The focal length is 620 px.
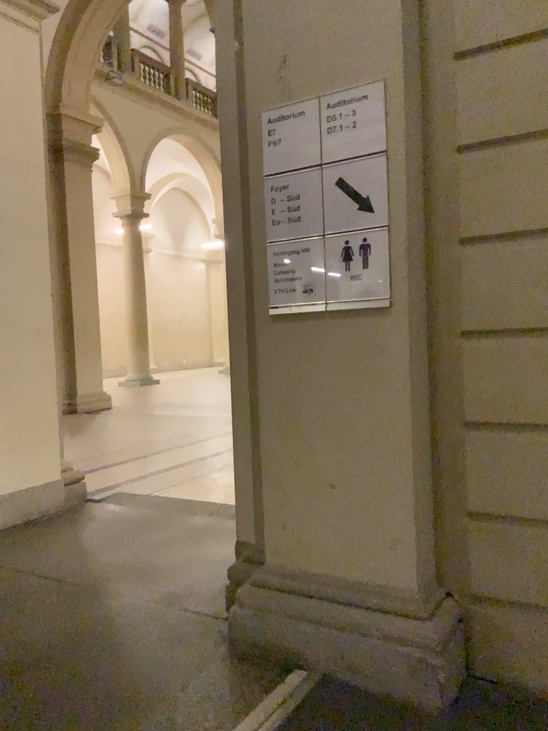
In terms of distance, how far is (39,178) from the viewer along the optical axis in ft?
12.6

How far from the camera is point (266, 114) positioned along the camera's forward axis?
2.05 m

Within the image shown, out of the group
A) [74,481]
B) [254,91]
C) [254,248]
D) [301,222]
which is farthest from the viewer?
[74,481]

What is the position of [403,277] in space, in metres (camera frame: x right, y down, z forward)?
(0.39, -0.27, 1.86)

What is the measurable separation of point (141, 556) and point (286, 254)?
1805 millimetres

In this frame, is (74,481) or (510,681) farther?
(74,481)

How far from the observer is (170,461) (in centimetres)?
500

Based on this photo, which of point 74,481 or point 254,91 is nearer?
point 254,91

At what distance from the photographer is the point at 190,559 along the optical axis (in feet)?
9.87

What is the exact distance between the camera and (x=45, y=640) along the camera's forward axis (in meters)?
2.24

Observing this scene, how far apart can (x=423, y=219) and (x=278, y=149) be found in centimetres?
52

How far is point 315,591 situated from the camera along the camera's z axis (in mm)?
2021

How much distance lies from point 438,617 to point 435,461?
471 mm

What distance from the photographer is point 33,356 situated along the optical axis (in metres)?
3.78

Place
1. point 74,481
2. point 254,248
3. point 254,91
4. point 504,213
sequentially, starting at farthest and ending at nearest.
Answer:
point 74,481 > point 254,248 > point 254,91 > point 504,213

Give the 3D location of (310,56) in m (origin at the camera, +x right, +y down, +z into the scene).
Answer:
(0.12, -0.99, 1.96)

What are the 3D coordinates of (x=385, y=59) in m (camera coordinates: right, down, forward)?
(0.33, -0.91, 1.84)

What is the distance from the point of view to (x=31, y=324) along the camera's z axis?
12.4 ft

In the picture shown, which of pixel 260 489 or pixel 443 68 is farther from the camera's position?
pixel 260 489

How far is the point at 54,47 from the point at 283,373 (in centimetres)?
324

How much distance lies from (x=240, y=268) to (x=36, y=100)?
2297 millimetres

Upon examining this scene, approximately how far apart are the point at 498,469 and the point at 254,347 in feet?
3.14

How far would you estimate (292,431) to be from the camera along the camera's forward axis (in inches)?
81.7
